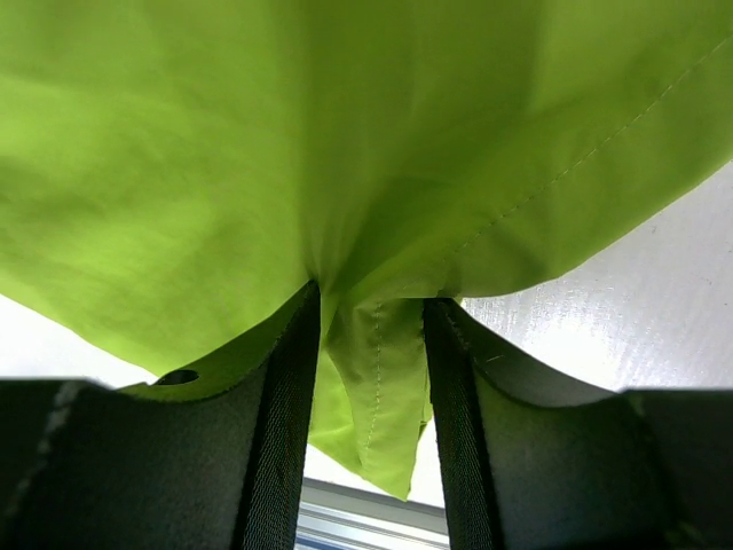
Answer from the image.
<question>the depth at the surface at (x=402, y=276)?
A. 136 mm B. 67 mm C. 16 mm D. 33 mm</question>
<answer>A.</answer>
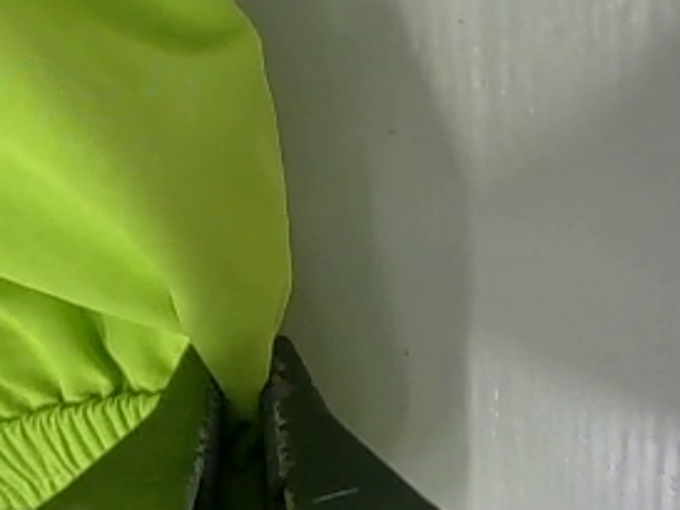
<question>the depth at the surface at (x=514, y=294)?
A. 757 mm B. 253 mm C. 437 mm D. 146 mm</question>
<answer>D.</answer>
